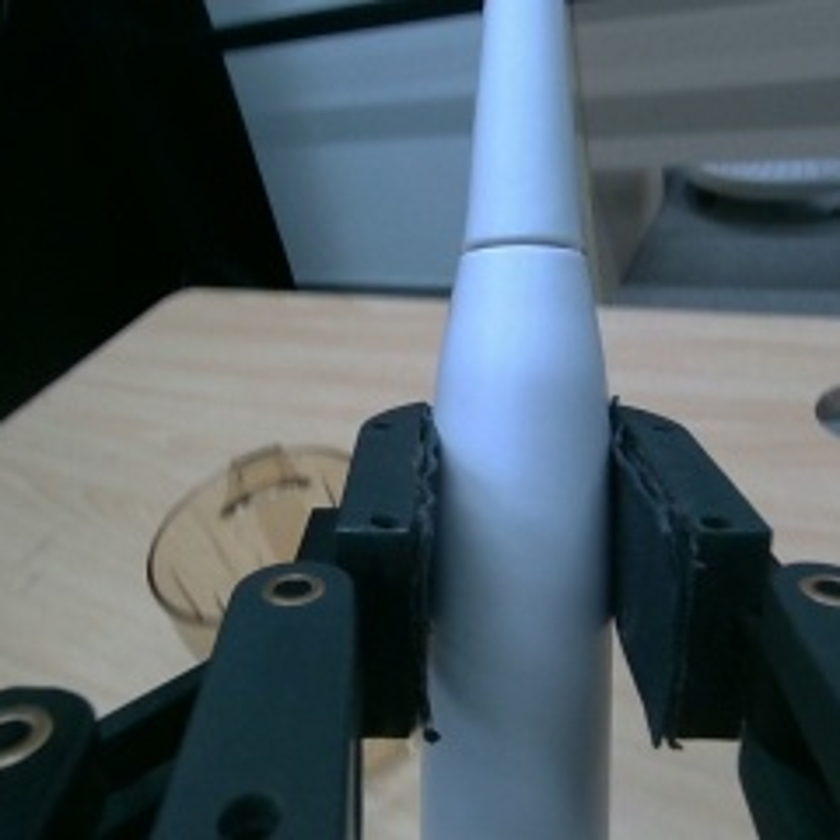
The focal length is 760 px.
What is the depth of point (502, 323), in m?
0.095
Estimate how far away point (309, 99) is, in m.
1.487
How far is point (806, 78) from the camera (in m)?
1.146
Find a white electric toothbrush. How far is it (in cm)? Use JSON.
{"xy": [516, 761], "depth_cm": 9.1}
